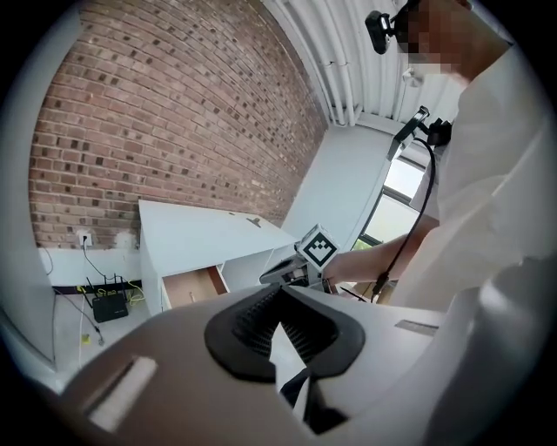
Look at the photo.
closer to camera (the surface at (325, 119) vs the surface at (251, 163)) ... the surface at (251, 163)
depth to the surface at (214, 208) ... 110 cm
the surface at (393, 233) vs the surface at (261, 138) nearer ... the surface at (261, 138)
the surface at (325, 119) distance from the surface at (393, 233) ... 213 cm
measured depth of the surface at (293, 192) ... 208 cm
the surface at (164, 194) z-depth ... 72 cm
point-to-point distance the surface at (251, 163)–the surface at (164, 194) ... 79 cm
